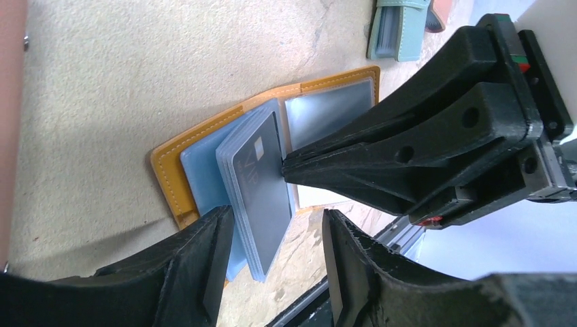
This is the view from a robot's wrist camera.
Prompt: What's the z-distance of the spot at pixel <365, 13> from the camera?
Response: Estimated at 24.1 centimetres.

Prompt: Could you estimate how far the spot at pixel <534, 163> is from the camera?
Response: Maybe 10.5 centimetres.

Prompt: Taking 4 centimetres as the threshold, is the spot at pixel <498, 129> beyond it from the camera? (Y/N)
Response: Y

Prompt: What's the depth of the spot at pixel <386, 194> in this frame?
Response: Close to 18.1 centimetres.

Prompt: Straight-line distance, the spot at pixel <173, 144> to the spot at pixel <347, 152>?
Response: It comes to 8.7 centimetres.

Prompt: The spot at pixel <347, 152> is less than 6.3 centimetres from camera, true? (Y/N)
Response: N

